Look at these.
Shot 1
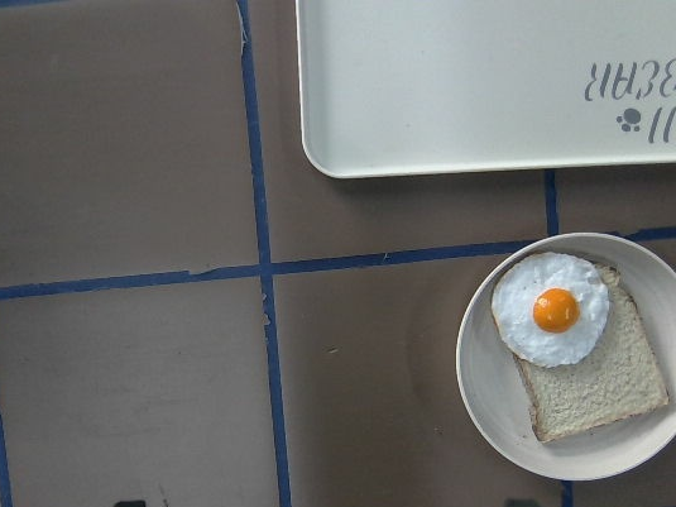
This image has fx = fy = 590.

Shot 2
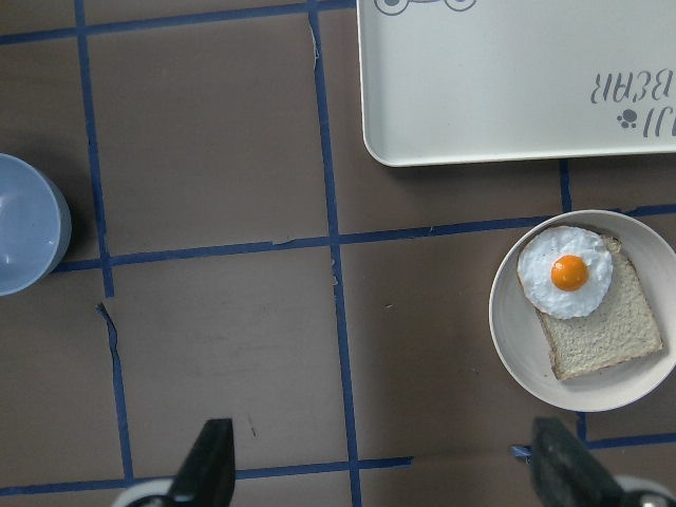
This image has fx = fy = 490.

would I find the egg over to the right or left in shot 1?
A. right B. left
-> A.
